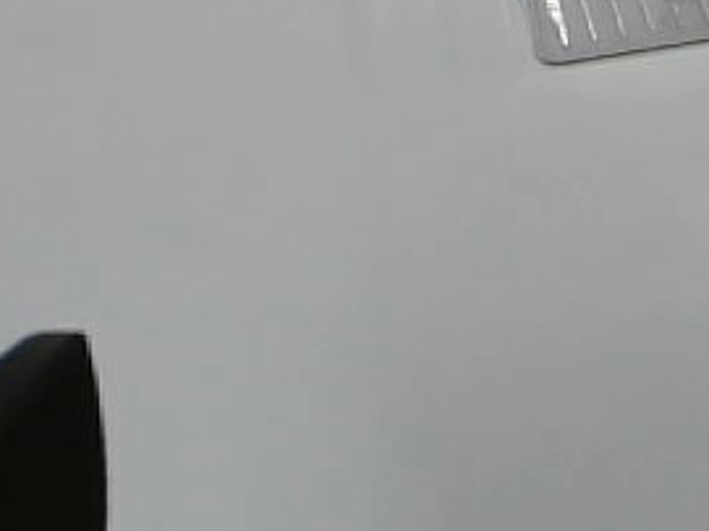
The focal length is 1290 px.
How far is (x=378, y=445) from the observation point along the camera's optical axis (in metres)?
0.391

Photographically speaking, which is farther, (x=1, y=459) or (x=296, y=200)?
(x=296, y=200)

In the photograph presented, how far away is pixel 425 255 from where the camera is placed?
42.4 centimetres

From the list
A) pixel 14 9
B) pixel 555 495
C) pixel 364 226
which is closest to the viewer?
pixel 555 495

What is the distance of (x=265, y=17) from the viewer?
49.1 centimetres

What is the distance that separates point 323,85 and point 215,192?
0.189ft

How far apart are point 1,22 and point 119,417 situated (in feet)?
0.596

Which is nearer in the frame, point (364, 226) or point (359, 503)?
point (359, 503)

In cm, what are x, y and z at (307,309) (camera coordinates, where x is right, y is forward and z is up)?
(-1.5, 41.9, -1.4)

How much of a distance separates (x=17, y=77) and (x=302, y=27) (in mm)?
106

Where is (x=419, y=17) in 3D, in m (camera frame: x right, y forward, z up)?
(0.024, 0.482, 0.094)

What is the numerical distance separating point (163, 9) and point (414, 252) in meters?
0.153

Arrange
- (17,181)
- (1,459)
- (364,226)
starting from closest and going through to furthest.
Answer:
(1,459)
(364,226)
(17,181)

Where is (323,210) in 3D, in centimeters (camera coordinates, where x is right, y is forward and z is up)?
(-1.1, 43.9, 1.8)

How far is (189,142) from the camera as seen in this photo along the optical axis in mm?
462

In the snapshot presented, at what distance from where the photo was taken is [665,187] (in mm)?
428

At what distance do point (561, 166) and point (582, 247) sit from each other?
0.034m

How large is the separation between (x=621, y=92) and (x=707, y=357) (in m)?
0.108

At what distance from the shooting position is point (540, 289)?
1.353 feet

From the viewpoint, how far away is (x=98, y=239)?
444 millimetres

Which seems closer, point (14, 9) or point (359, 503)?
point (359, 503)

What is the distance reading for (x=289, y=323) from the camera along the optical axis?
1.368ft

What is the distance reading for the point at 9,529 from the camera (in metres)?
0.104
